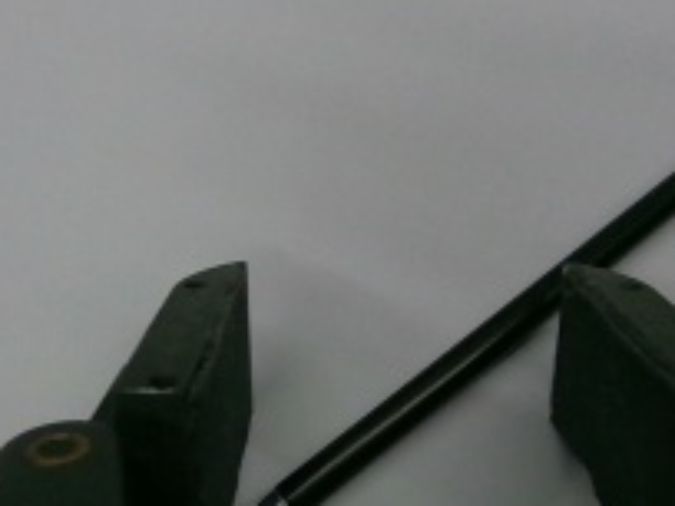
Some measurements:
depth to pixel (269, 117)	13.2 cm
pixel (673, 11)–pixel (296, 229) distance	8.8 cm
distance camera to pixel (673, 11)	14.3 cm
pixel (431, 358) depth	11.1 cm
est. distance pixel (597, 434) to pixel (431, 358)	3.4 cm
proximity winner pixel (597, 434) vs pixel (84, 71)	Pixel (597, 434)
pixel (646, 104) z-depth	13.2 cm
